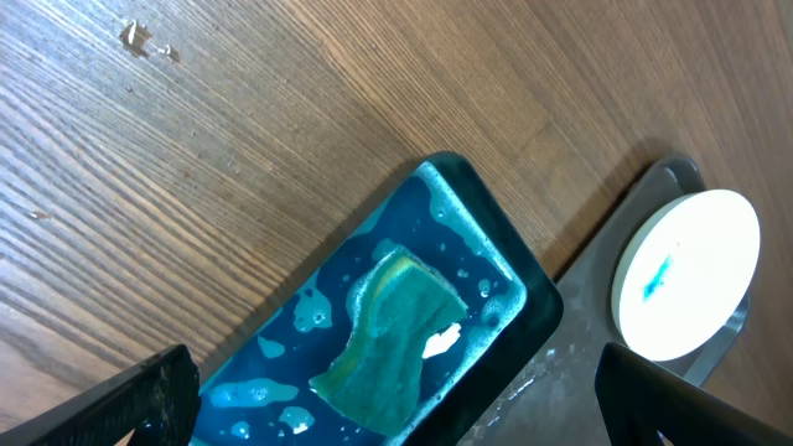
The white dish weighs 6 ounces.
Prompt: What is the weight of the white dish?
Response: The white dish weighs 6 ounces.

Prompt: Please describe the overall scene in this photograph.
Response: A dark rectangular container holding bluish, soapy liquid and a green sponge rests on a brown wood-grain surface. Beside it is a grey tray with a round white dish leaning on it. Dark gripper fingers are visible at the lower edge, and a few drops of liquid lie on the surface.

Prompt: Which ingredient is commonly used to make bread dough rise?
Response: Yeast

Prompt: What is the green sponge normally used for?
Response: Cleaning and scrubbing dishes

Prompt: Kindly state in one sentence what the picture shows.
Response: The picture shows a green sponge in a container of soapy liquid next to a white dish on a grey tray, all on a wood-grain surface.

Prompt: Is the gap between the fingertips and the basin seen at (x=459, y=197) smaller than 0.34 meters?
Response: yes

